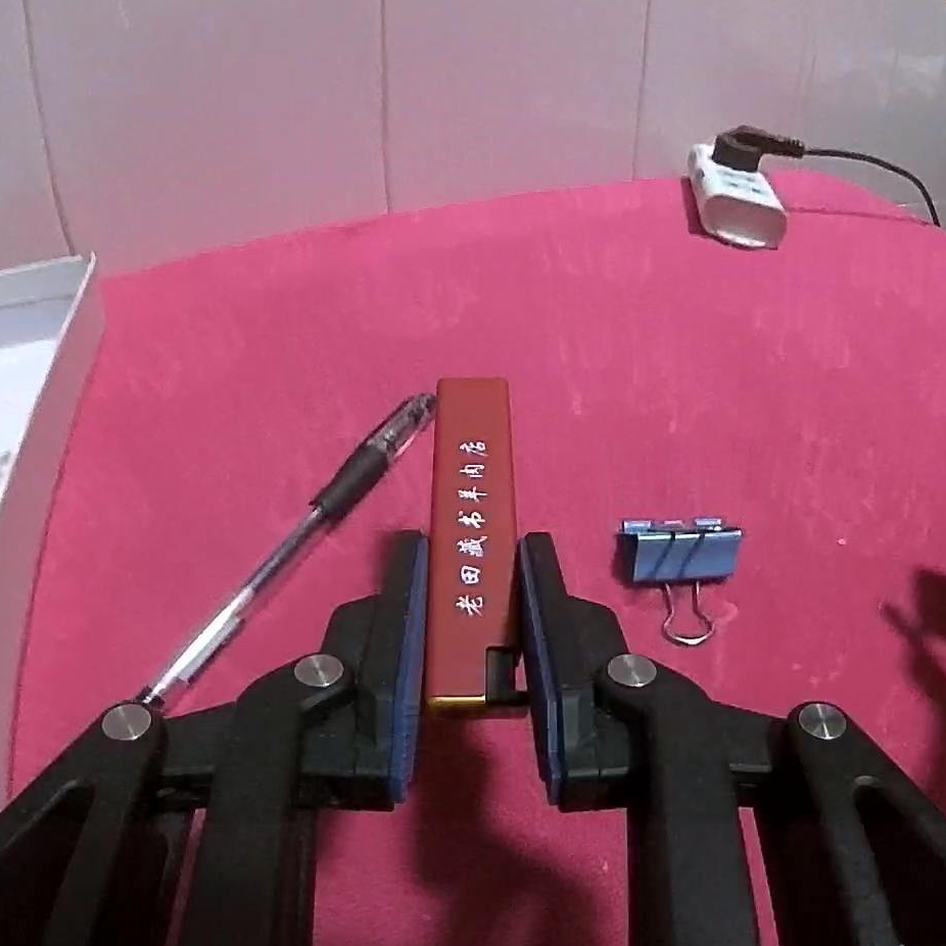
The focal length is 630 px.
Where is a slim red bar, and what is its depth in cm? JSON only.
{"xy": [473, 479], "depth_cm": 12.2}
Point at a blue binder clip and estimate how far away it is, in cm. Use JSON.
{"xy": [666, 554], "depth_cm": 16.4}
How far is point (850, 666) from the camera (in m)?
0.14
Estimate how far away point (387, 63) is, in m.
0.32
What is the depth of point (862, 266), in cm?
34.5
